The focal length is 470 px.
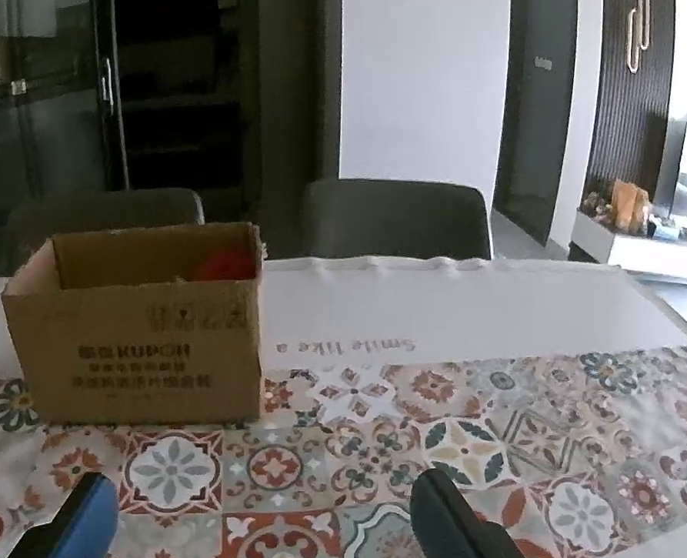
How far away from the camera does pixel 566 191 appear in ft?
9.253

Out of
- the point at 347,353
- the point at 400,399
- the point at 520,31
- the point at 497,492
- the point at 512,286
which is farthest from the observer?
the point at 520,31

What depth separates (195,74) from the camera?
4.919ft

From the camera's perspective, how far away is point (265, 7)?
4.791ft

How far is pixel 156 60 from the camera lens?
1430mm

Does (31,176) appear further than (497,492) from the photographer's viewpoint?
Yes

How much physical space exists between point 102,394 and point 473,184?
1551mm

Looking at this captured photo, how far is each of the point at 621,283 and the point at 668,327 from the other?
15.4 cm

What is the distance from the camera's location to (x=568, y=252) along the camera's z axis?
2831 millimetres

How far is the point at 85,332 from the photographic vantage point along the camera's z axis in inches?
13.96

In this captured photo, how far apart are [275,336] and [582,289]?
569 millimetres

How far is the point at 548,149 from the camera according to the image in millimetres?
2977

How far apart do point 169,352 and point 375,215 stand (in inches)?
21.40

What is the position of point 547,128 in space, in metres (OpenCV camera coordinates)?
(1.421, -1.057, 2.951)

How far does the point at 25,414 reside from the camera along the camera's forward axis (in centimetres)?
40.2

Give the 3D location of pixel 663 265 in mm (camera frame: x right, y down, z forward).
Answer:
(2011, -170, 2476)

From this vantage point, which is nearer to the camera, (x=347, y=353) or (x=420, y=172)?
(x=347, y=353)

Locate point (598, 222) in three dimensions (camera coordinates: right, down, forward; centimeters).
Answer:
(149.1, -37.0, 246.7)

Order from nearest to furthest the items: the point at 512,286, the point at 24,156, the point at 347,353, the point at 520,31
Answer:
the point at 347,353
the point at 512,286
the point at 24,156
the point at 520,31

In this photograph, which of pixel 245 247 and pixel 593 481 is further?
pixel 245 247

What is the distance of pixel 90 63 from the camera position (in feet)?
4.338

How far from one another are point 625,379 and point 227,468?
1.705ft

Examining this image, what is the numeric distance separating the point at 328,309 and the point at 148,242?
0.262 m
